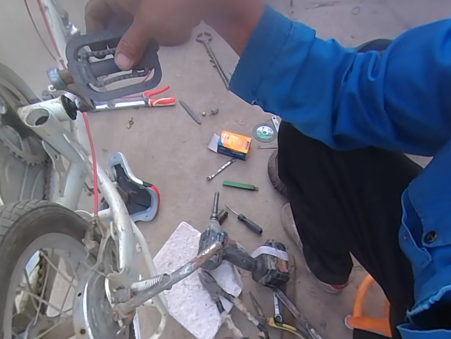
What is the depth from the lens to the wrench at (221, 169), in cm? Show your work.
Edges: (206, 180), (235, 158)
Physical size parallel to the image plane ≈ 13.2 cm
Size in pixels = √((235 - 206)² + (180 - 158)²) = 36 px
Focal length ≈ 240 px
Distance from the camera = focal length × physical size / size in pixels = 240 × 13.2 / 36 = 88.0 cm
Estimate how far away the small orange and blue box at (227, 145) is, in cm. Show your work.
Edges: (210, 140), (249, 150)
Physical size parallel to the image plane ≈ 15.3 cm
Size in pixels = √((249 - 210)² + (150 - 140)²) = 40 px
Distance from the camera = focal length × physical size / size in pixels = 240 × 15.3 / 40 = 91.8 cm
